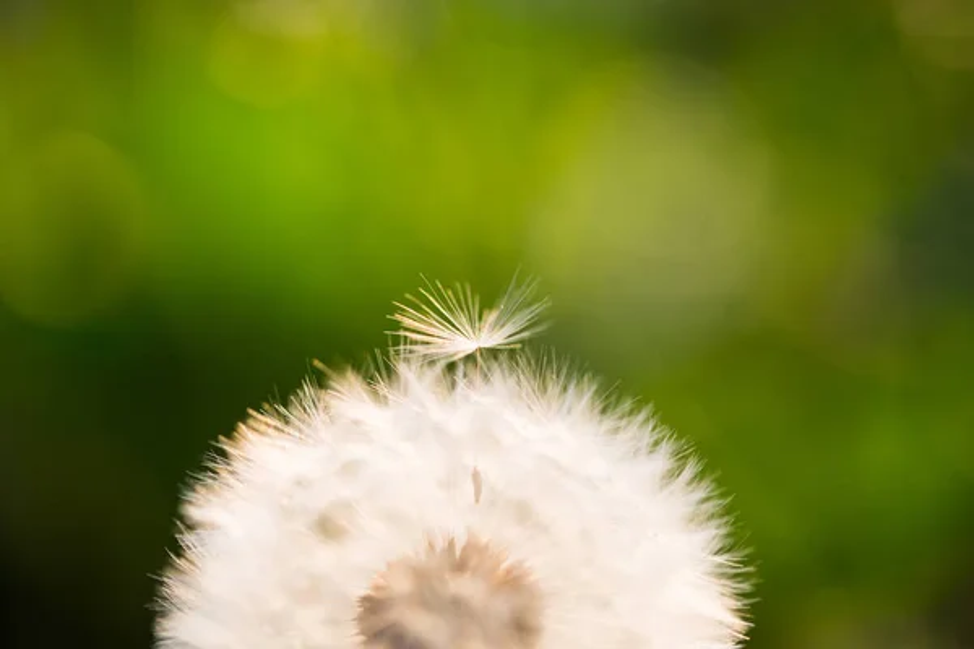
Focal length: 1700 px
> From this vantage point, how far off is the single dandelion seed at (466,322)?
I'd say 5.1 in.
